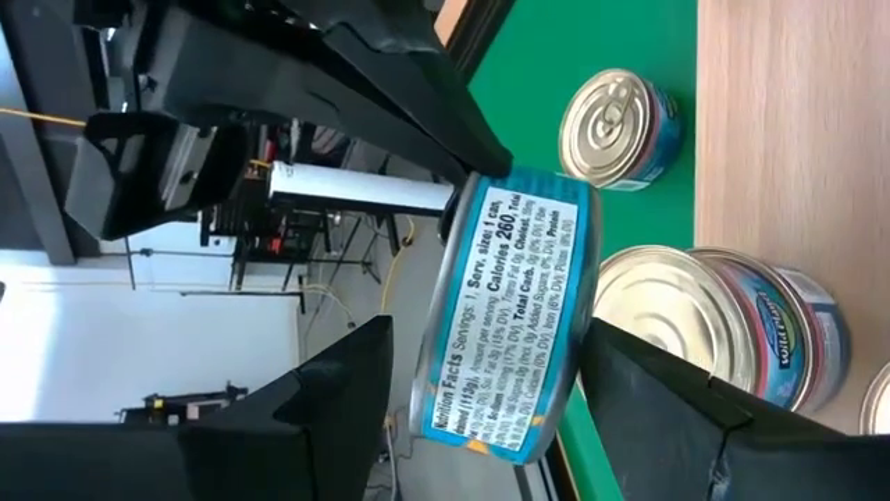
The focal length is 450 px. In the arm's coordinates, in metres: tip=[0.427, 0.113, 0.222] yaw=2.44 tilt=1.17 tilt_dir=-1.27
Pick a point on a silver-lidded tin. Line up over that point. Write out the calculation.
Silver-lidded tin: pixel (508, 324)
Going straight down, the gripper lands at: (762, 331)
Error right in the image ≈ 0.024 m (measured parallel to the ground, though from here the point appears left of the landing spot)
Error up in the image ≈ 0.002 m
Image right, in the arm's axes = (cos(yaw), sin(yaw)) = (cos(2.44), sin(2.44)) = (-0.764, 0.645)
Image up, in the arm's axes = (-sin(yaw), cos(yaw)) = (-0.645, -0.764)
Move = error right · image right + error up · image up = 0.024 · (-0.764, 0.645) + 0.002 · (-0.645, -0.764) = (-0.020, 0.014) m
Target = tip + move = (0.427, 0.113) + (-0.020, 0.014) = (0.407, 0.127) m
Distance to move = √((-0.020)² + 0.014²) = 0.024 m
Already lined up (within 0.02 m)? 0.024 ≥ 0.02, so no
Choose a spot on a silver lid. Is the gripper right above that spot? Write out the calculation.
Silver lid: pixel (607, 120)
Going straight down, the gripper lands at: (762, 331)
Error right in the image ≈ -0.120 m
Error up in the image ≈ 0.148 m
Image right, in the arm's axes = (cos(yaw), sin(yaw)) = (cos(2.44), sin(2.44)) = (-0.764, 0.645)
Image up, in the arm's axes = (-sin(yaw), cos(yaw)) = (-0.645, -0.764)
Move = error right · image right + error up · image up = -0.120 · (-0.764, 0.645) + 0.148 · (-0.645, -0.764) = (-0.004, -0.190) m
Target = tip + move = (0.427, 0.113) + (-0.004, -0.190) = (0.423, -0.077) m
Distance to move = √((-0.004)² + (-0.190)²) = 0.190 m
Lined up (within 0.02 m)? 0.190 ≥ 0.02, so no
